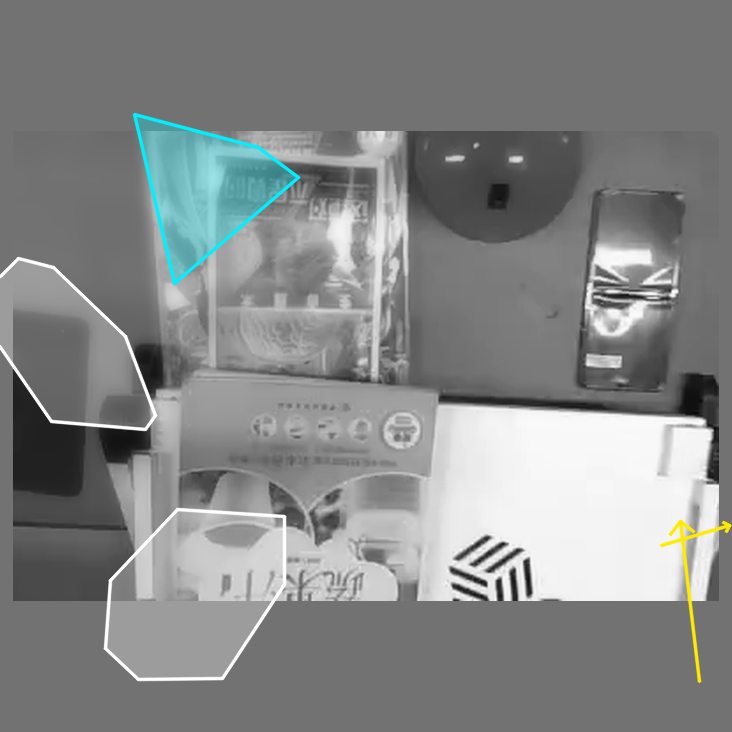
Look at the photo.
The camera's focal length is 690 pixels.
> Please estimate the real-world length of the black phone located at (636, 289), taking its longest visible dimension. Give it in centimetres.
16.8
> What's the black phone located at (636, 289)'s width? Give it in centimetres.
7.8
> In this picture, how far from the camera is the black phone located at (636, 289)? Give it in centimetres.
57.7
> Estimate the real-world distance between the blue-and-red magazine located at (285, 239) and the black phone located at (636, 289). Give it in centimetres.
29.6
